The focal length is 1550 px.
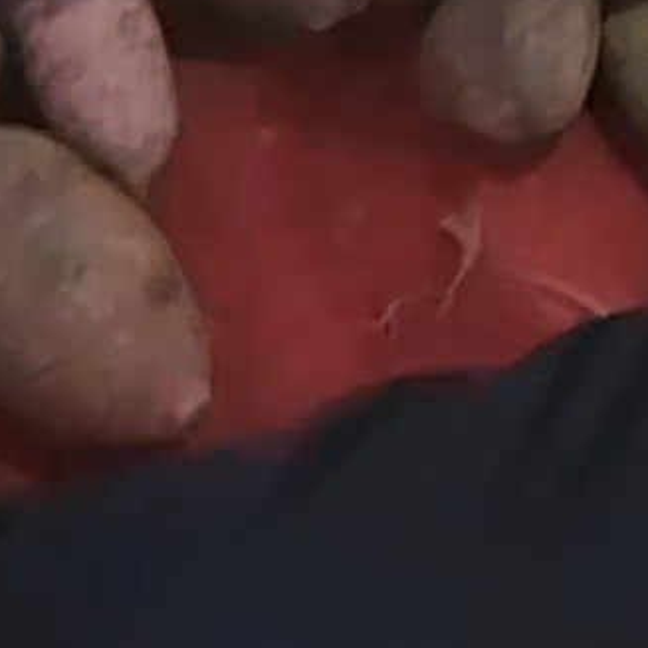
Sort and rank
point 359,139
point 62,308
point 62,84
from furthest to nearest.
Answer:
point 359,139 → point 62,84 → point 62,308

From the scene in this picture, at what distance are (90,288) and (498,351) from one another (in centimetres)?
19.8

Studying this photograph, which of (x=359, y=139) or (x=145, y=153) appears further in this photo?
(x=359, y=139)

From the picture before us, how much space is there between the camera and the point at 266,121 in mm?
744

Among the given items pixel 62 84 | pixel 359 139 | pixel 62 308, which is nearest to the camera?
pixel 62 308

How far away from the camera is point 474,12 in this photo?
68.2 centimetres

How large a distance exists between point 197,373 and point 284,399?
70 mm

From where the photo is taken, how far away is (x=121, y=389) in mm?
624

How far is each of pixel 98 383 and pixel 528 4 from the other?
0.826 ft

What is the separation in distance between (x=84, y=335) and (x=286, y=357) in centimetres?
12.1

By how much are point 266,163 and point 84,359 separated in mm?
166

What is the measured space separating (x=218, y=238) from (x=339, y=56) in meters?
0.109

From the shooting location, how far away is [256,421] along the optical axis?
685 mm

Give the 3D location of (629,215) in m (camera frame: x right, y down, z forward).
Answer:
(0.139, -0.050, 0.720)

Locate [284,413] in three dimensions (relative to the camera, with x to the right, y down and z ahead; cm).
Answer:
(-1.8, 4.0, 68.9)

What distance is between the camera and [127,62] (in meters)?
0.671

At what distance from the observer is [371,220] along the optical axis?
0.731m

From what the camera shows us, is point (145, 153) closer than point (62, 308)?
No

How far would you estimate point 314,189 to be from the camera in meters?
0.737

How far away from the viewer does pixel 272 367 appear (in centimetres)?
70.1

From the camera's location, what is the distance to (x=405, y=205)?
73.3 centimetres

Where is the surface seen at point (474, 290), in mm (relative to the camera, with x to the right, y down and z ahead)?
(68, -15, 708)

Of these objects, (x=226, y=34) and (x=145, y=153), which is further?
(x=226, y=34)
